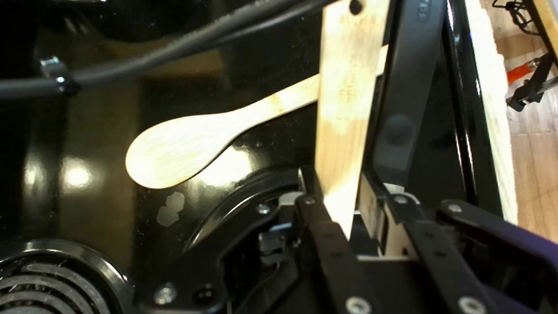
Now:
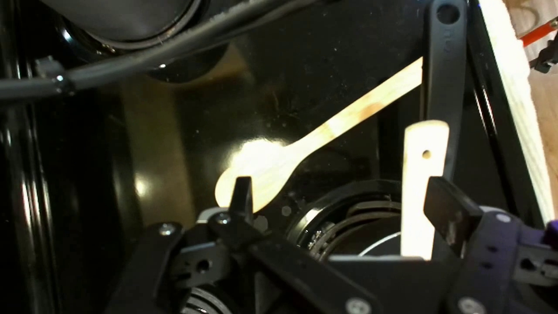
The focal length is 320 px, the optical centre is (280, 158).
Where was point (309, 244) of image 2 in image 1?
hidden
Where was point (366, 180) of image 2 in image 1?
hidden
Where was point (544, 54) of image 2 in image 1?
[520, 92]
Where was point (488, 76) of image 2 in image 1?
[465, 74]
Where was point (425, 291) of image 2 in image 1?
on the gripper
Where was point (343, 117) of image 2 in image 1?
[297, 91]
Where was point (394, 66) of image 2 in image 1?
hidden
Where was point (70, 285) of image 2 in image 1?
out of view
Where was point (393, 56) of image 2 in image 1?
hidden
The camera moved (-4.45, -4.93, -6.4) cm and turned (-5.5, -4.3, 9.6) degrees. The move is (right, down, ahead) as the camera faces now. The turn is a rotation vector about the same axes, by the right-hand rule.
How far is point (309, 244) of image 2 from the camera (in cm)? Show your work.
Same point in image 1: hidden, so can't triangulate
Depth: about 35.5 cm
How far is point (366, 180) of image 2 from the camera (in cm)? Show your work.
Same point in image 1: hidden, so can't triangulate
Depth: about 35.5 cm
